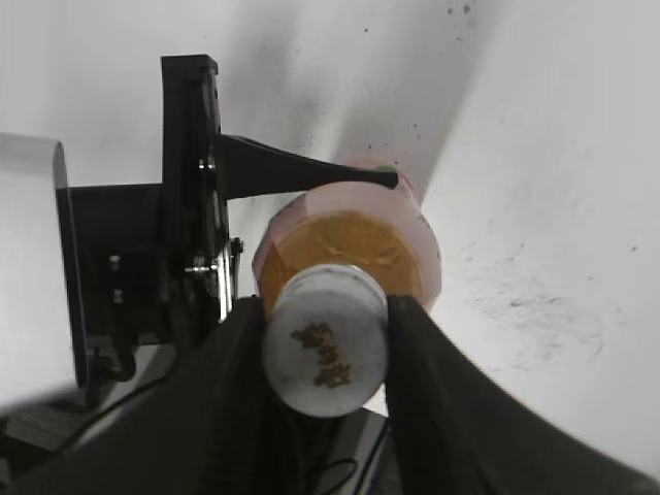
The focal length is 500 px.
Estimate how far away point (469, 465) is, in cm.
6.0
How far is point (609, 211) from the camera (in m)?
0.308
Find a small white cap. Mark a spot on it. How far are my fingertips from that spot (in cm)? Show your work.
Where the fingertips would meet: at (327, 334), depth ≈ 12.1 cm
Small white cap: at (324, 339), depth ≈ 11.2 cm
Ahead = object depth - fingertip depth = 11.2 - 12.1 = -0.9 cm
Right of the fingertips ≈ -0.1 cm
Down from the fingertips ≈ -0.1 cm
Total distance = sqrt(ahead^2 + right^2 + down^2) = sqrt((-0.9)^2 + (-0.1)^2 + (-0.1)^2) = 0.9 cm
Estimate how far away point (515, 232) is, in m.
0.318
